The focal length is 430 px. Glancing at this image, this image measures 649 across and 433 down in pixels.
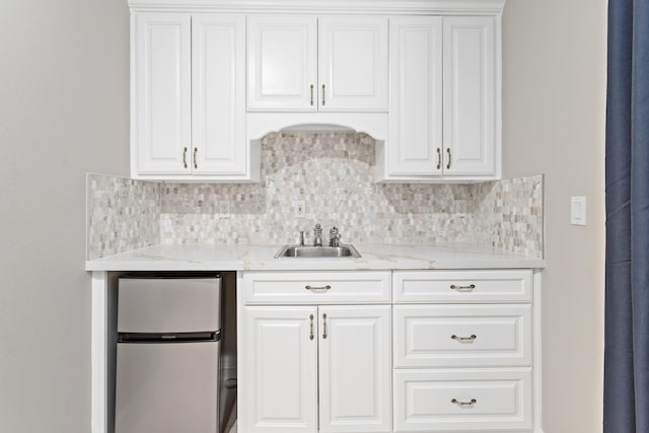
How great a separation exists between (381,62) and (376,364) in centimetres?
158

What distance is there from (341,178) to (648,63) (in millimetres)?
1756

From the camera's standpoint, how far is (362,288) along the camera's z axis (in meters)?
2.01

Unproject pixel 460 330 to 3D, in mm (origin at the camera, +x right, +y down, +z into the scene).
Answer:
(642, 534, 2016)

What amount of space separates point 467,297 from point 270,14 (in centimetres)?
181

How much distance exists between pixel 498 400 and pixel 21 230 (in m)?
2.11

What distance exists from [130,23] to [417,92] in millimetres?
1606

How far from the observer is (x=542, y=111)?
1993 millimetres

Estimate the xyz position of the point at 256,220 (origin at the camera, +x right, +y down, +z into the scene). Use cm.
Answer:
(-44, 3, 274)

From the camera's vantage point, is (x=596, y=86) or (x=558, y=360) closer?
(x=596, y=86)

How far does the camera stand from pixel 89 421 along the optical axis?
6.37 feet

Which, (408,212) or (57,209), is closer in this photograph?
(57,209)

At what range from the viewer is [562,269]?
1.85 m

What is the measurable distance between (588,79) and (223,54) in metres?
1.75

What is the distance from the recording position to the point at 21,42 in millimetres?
1469

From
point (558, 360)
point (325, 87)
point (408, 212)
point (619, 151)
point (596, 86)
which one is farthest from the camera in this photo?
point (408, 212)

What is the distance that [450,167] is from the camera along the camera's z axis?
7.86ft

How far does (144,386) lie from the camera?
76.9 inches

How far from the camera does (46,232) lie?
5.30 ft

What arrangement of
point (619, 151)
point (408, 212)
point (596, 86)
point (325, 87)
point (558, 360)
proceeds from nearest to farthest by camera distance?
point (619, 151) → point (596, 86) → point (558, 360) → point (325, 87) → point (408, 212)

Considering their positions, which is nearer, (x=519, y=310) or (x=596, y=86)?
(x=596, y=86)

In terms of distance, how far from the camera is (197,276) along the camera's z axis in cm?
206

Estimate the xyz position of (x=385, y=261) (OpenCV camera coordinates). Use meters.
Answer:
(0.29, 0.21, 2.02)
